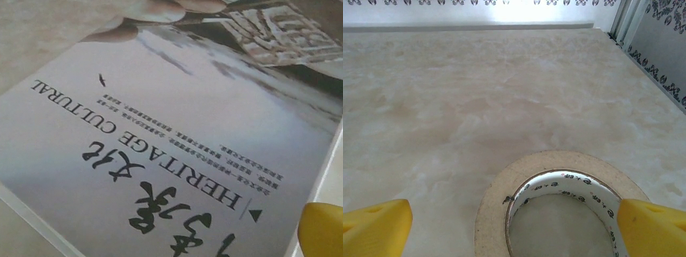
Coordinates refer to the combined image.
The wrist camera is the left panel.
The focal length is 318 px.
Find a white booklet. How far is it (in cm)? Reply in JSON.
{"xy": [192, 109], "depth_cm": 17.5}
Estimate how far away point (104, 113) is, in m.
0.176
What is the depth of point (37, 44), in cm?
30.1
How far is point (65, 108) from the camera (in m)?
0.180
